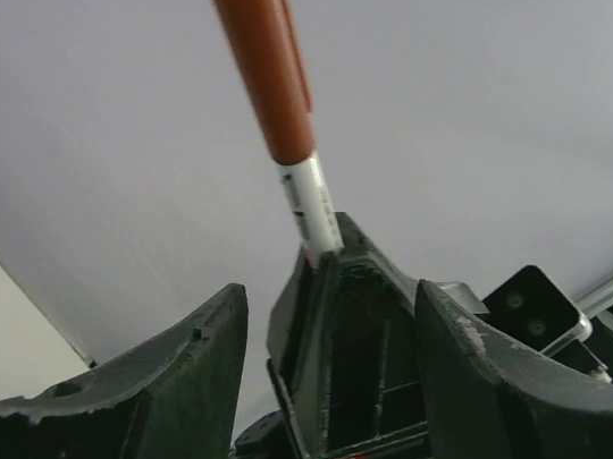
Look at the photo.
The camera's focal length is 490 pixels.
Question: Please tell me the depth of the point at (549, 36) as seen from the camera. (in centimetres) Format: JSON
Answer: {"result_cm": 66.9}

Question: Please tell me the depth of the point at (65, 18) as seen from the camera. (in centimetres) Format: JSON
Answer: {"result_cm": 69.6}

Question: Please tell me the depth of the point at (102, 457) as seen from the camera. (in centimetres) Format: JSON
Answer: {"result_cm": 5.8}

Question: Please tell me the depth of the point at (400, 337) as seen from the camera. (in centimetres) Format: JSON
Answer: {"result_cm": 15.8}

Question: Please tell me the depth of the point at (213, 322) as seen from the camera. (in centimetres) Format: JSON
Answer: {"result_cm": 11.0}

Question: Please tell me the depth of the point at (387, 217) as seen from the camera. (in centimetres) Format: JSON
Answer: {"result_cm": 72.8}

